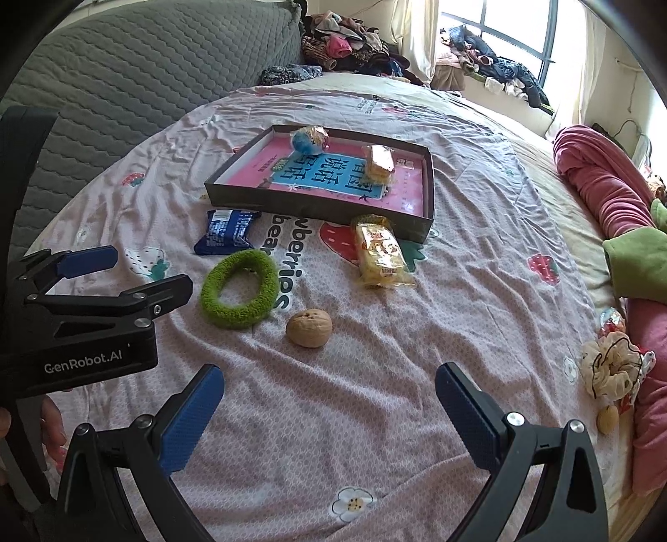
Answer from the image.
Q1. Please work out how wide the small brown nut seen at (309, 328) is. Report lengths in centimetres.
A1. About 3.5 centimeters.

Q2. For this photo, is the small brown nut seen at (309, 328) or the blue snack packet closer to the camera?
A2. The small brown nut.

